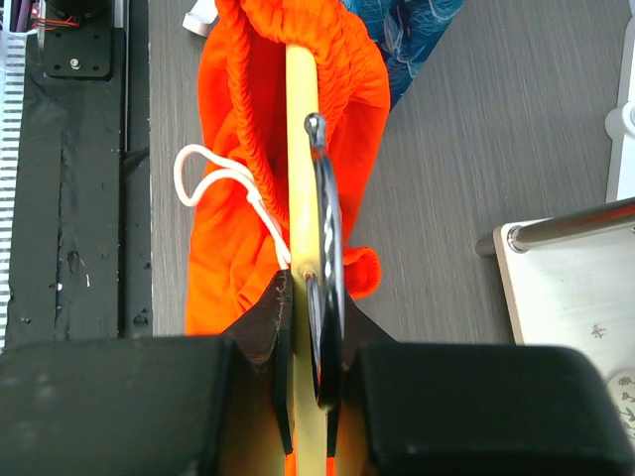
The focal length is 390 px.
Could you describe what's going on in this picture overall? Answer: A dark gripper reaches in from the bottom of the view, with a pale yellow stick and a shiny metal hook between its jaws. Behind it, bright orange fabric with a white drawstring lies on a grey surface, next to some blue patterned cloth. A white panel with a metal bar is on the right, and dark equipment runs along the left side.
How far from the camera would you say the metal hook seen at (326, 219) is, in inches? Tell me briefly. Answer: Estimated at 4.2 in.
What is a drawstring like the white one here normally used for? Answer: It is normally used to pull a fabric opening or waistband tight.
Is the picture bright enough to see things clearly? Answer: Yes, it's well lit.
